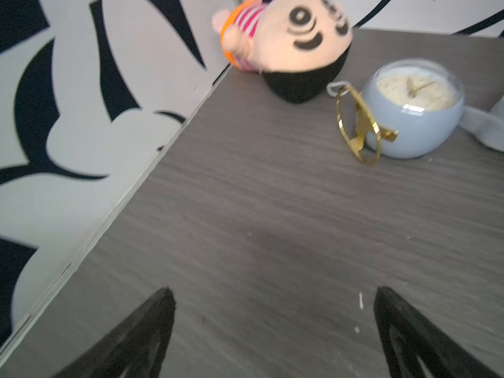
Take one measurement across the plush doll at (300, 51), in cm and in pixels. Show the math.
Actual span ≈ 15.4 cm
Edge pixels: (223, 51), (348, 51)
Span in pixels = 348 - 223 = 125 px
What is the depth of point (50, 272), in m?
0.235
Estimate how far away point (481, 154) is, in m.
0.204
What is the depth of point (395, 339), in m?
0.083
